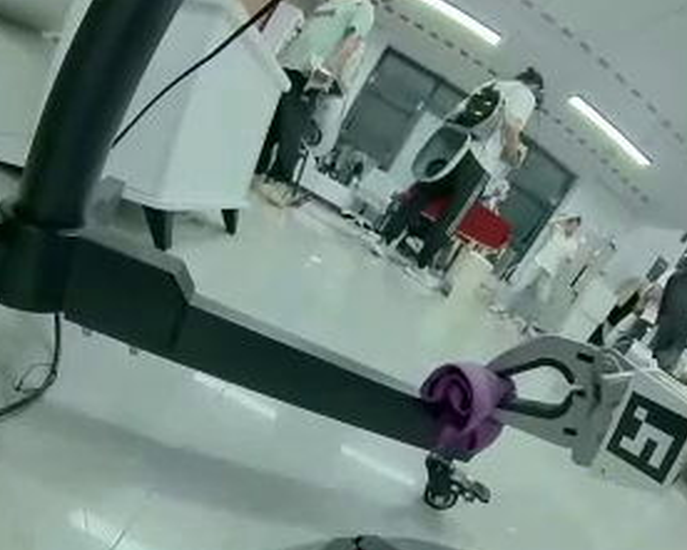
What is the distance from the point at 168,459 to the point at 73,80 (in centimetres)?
27.1

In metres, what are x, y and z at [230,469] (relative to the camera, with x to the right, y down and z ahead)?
(-0.097, 0.160, 0.278)

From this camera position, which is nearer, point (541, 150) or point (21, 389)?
point (21, 389)

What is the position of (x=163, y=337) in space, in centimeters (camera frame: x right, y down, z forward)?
(-12.8, 4.1, 24.9)

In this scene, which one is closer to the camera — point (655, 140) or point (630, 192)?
point (655, 140)

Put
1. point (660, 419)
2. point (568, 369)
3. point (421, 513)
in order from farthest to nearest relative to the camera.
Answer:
point (421, 513)
point (568, 369)
point (660, 419)

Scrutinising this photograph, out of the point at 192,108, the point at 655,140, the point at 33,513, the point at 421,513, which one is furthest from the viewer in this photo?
the point at 655,140

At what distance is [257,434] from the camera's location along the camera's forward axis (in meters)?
0.337

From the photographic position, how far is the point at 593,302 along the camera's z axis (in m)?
4.663

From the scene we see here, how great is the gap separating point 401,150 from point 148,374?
17.905ft

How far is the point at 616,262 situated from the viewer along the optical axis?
487.6cm

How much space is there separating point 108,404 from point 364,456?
0.900 feet

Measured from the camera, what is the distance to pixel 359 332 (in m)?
0.820

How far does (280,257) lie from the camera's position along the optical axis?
3.470 feet

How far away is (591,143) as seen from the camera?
4812 mm

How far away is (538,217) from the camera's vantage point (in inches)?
209.28

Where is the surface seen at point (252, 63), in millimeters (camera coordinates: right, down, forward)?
(-179, -432, 728)

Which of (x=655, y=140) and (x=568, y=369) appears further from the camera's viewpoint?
(x=655, y=140)

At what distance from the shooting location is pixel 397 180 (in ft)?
17.765

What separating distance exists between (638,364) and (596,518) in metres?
0.552

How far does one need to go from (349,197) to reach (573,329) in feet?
11.676

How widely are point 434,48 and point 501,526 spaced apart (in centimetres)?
595.8

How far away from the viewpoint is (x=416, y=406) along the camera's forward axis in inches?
12.32
